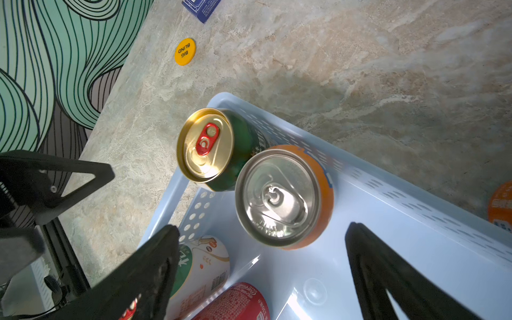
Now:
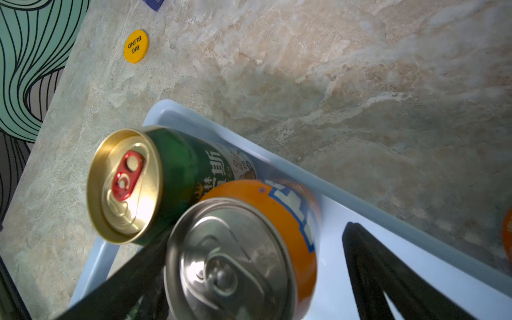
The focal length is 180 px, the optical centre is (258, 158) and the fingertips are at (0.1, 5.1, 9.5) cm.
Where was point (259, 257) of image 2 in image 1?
[298, 185]
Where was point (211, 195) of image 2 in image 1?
[266, 150]
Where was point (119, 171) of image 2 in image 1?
[202, 135]
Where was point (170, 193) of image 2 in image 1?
[237, 151]
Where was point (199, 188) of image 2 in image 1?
[252, 152]
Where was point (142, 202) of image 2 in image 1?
[218, 156]
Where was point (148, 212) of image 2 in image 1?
[223, 162]
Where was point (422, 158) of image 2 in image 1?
[424, 149]
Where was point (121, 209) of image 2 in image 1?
[202, 161]
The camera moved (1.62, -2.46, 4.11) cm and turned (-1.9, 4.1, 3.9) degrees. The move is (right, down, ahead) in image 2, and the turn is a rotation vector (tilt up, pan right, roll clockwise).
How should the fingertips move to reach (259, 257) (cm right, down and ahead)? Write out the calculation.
Same point in image 1: (298, 185)
Lens distortion: small
With the camera's turn undone = (298, 185) rotated by (1.9, -4.1, -3.9) degrees = (286, 176)
Parallax in y = 176 - 257 = -81 px
Pixels from centre = 176 - 158 = 18 px
Depth = (focal length * move down - pixels from centre * move ahead) / parallax = (180 * (-2.46) - 18 * 4.11) / (-81) = (-442.8 - 73.98) / (-81) = -516.78 / (-81) = 6.4 cm
Right of the camera: about 0.0 cm
Down from the camera: about 3.3 cm
Offset = (right, down, depth) - fingertips = (0.0, 3.3, 6.4) - (0.1, 5.1, 9.5) = (-0.1, -1.8, -3.1) cm
Is that point where the fingertips would close? no
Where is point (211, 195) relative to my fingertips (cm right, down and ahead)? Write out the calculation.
Same point in image 1: (266, 150)
Lens distortion: small
With the camera's turn undone = (266, 150) rotated by (1.9, -4.1, -3.9) degrees = (252, 144)
Parallax in y = 144 - 195 = -51 px
Pixels from centre = 144 - 158 = -14 px
Depth = (focal length * move down - pixels from centre * move ahead) / parallax = (180 * (-2.46) - (-14) * 4.11) / (-51) = (-442.8 - (-57.54)) / (-51) = -385.26 / (-51) = 7.6 cm
Right of the camera = (x - centre x) * depth / focal length = (211 - 258) * 7.6 / 180 = -2.0 cm
Down from the camera = (y - centre y) * depth / focal length = (195 - 158) * 7.6 / 180 = 1.6 cm
Offset = (right, down, depth) - fingertips = (-2.0, 1.6, 7.6) - (0.1, 5.1, 9.5) = (-2.1, -3.5, -1.9) cm
Is that point where the fingertips would close? no
